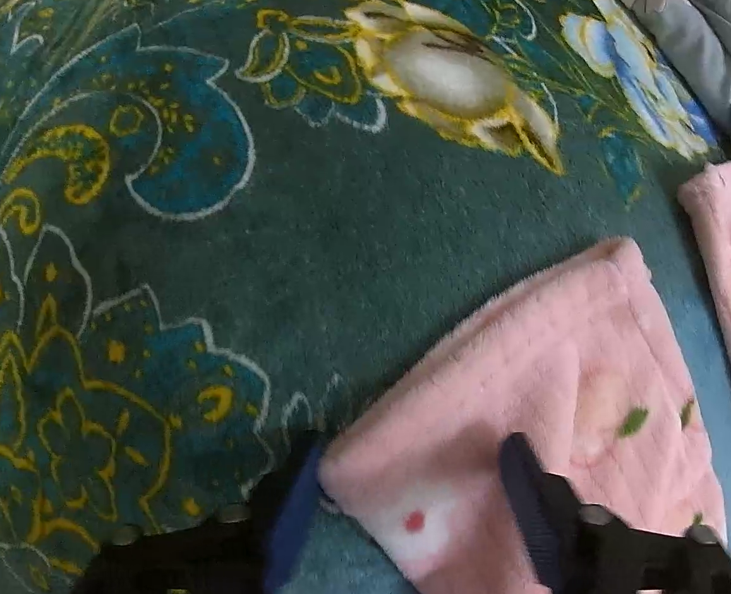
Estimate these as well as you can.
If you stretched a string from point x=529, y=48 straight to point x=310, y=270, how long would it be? 20.3 cm
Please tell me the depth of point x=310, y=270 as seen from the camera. 14.6 cm
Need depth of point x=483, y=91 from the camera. 18.1 cm
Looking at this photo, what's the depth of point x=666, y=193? 20.0 cm
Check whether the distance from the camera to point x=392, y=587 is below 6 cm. no
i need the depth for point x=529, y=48 19.9 cm
